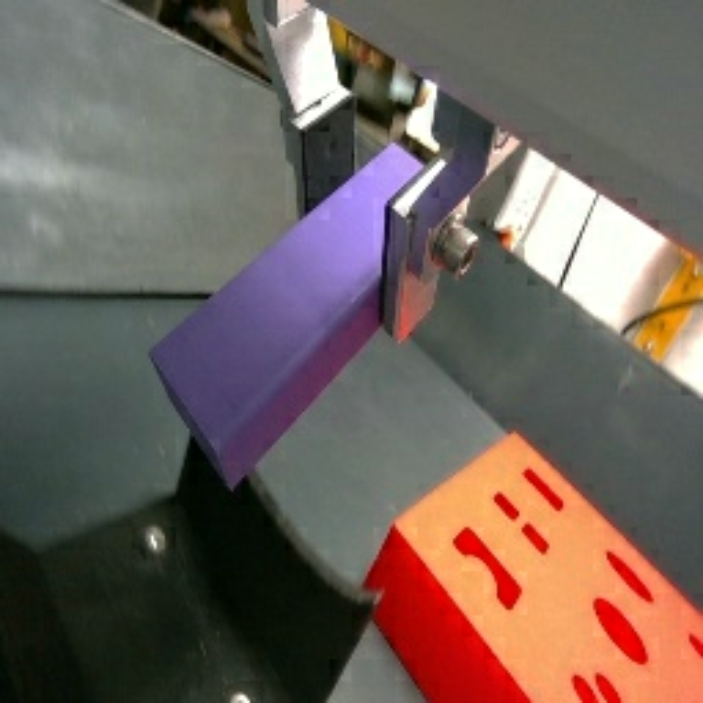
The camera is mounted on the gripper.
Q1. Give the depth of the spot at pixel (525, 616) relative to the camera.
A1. 24.2 centimetres.

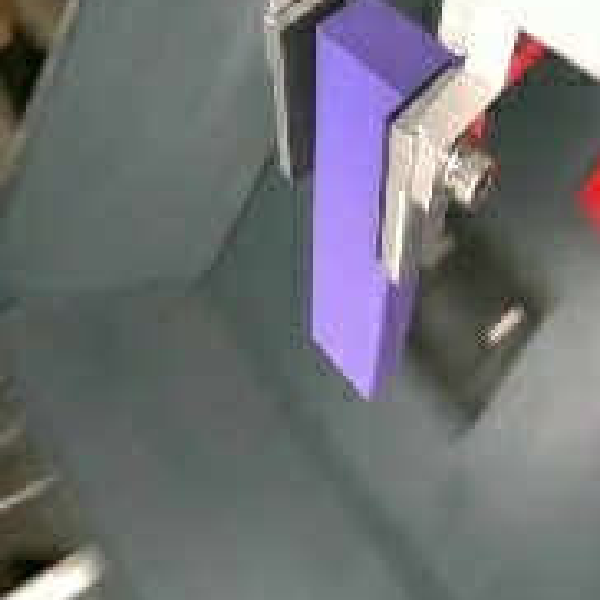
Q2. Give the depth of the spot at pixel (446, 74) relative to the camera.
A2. 11.8 centimetres.

